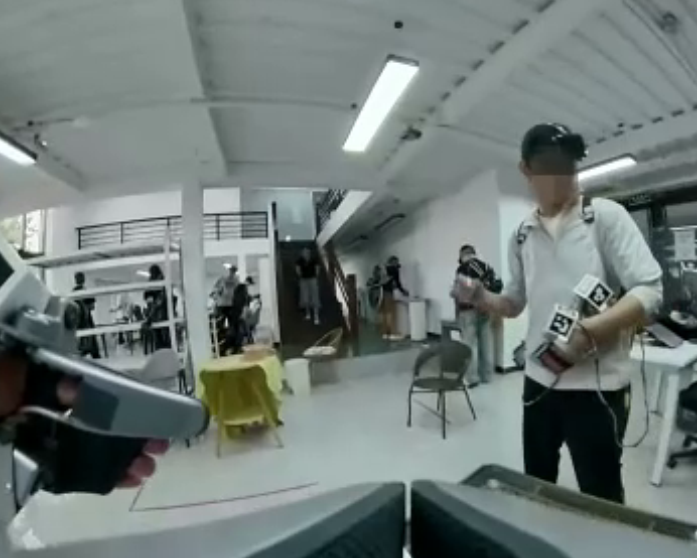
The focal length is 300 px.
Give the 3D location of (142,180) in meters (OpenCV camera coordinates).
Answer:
(-2.544, -1.258, 3.503)

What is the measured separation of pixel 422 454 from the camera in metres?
1.848

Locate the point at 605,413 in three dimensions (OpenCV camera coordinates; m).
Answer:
(0.753, 0.382, 0.640)

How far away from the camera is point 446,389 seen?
2115 mm

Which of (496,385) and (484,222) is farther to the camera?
(484,222)

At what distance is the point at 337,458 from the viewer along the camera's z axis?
1.940m

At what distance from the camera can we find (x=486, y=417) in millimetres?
2278

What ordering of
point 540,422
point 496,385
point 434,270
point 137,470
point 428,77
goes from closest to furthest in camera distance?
point 137,470
point 540,422
point 428,77
point 496,385
point 434,270

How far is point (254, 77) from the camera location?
2293 mm

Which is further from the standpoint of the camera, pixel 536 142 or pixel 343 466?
pixel 343 466

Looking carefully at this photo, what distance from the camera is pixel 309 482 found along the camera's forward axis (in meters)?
1.666

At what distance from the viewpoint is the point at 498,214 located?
11.880 ft

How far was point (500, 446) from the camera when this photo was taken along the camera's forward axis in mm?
1775

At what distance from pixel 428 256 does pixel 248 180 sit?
3040mm

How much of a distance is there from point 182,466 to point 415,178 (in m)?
4.271

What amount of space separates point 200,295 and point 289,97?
2.327m

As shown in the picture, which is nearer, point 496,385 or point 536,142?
point 536,142

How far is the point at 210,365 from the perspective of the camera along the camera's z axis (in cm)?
213.0

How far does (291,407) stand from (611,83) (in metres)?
4.304

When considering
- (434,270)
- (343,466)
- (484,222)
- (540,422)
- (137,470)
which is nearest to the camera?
(137,470)

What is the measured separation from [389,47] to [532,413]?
244.0 cm

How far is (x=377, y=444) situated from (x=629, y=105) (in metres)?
3.863

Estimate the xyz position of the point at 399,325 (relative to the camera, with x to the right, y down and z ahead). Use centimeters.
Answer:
(89.0, 80.3, 520.8)
